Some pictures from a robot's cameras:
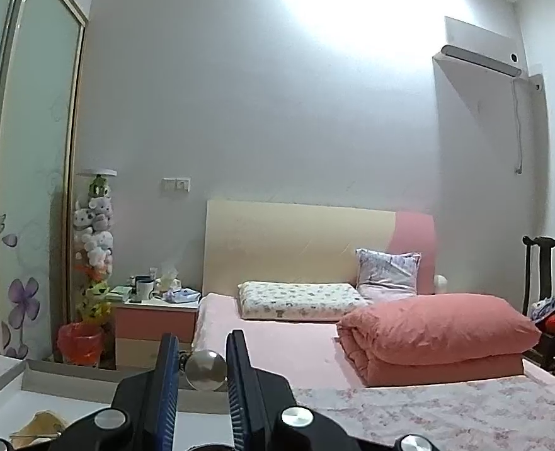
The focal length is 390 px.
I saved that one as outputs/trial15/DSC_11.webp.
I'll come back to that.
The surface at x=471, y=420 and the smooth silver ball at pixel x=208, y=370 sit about 0.4 m from each other.
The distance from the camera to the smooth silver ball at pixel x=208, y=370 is 0.1 m.
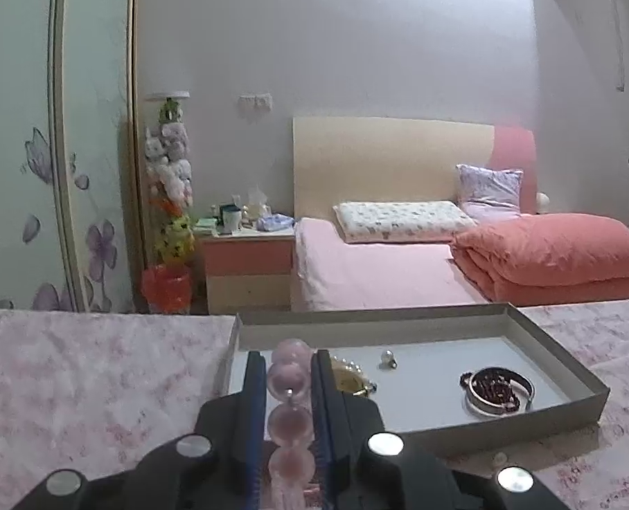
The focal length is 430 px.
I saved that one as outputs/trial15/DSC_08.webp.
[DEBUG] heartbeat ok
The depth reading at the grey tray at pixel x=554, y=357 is 0.4 m.
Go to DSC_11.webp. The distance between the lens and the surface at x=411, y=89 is 2.5 m.
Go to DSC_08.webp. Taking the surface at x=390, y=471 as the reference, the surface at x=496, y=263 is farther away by 1.2 m.
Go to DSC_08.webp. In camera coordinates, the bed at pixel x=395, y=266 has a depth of 1.6 m.
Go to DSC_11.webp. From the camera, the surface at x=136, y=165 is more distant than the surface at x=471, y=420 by 1.9 m.
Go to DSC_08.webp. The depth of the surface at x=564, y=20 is 2.2 m.
